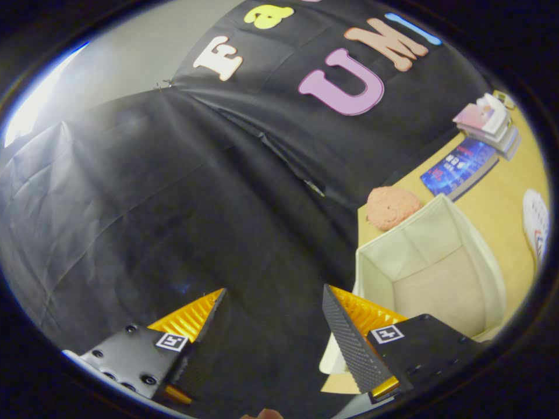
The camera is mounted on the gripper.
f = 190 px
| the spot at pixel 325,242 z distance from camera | 77.5 cm |
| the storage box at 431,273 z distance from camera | 27.9 cm |
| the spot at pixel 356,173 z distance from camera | 82.4 cm |
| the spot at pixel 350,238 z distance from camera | 84.2 cm |
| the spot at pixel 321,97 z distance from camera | 67.5 cm |
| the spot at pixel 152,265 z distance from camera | 47.7 cm |
